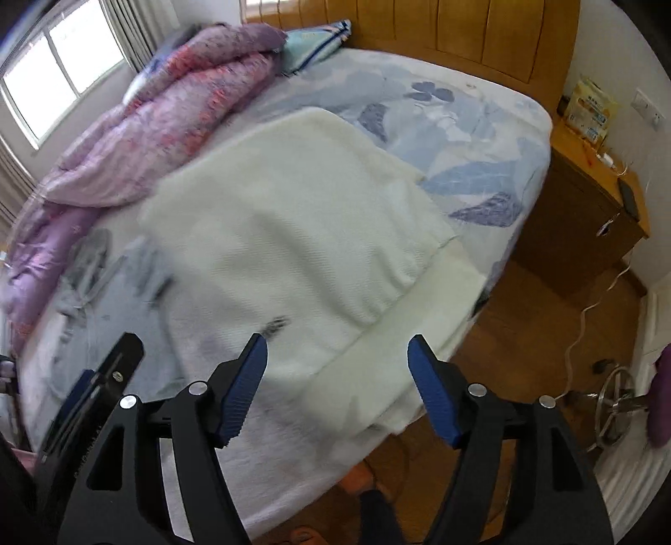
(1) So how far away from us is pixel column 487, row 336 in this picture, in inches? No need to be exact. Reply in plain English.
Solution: The z-distance from the camera to pixel column 487, row 336 is 35 inches.
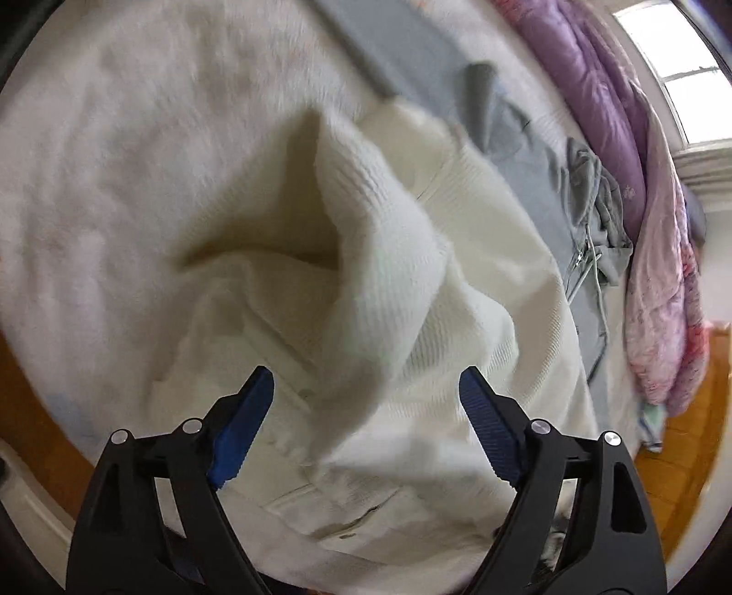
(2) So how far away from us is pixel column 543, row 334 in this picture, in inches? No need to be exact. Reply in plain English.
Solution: The z-distance from the camera to pixel column 543, row 334 is 8 inches.
